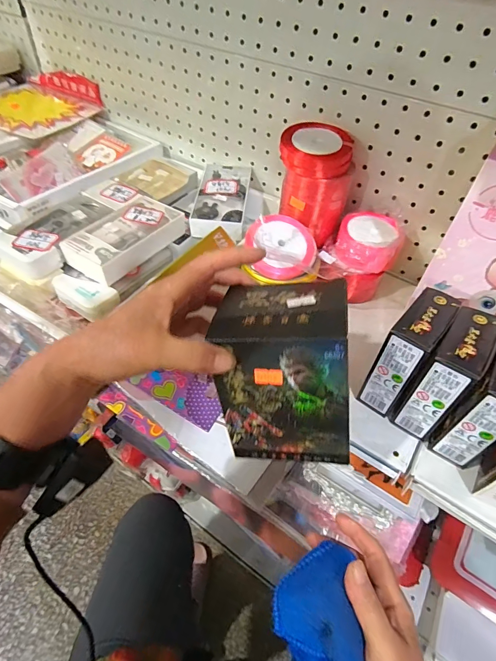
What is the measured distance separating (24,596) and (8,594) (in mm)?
40

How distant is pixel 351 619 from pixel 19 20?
1010mm

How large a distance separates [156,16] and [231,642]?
1258 millimetres

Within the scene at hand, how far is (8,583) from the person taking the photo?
926mm

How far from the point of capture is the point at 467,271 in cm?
36.8

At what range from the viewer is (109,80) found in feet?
2.116

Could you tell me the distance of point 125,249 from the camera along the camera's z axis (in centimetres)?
44.3

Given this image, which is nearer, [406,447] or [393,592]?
[393,592]

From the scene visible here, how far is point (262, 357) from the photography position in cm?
26.6

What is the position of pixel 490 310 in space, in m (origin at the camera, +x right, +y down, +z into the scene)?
(0.240, -0.019, 0.374)

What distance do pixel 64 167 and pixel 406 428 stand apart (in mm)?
579

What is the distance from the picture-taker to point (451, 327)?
13.02 inches

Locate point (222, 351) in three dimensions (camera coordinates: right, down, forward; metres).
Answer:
(-0.018, 0.015, 0.264)

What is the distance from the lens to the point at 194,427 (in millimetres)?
654

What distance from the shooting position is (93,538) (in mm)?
994

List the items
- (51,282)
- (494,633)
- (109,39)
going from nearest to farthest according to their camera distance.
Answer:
(51,282)
(494,633)
(109,39)

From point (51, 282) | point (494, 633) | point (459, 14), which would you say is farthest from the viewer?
point (494, 633)

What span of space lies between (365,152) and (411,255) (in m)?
0.152

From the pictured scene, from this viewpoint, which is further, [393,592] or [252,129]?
[252,129]

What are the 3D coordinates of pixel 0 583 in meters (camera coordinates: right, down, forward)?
(-0.629, 0.644, 0.922)

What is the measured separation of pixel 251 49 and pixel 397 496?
2.096 ft

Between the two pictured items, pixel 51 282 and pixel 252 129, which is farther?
pixel 252 129

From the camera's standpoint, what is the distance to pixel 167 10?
0.512 meters
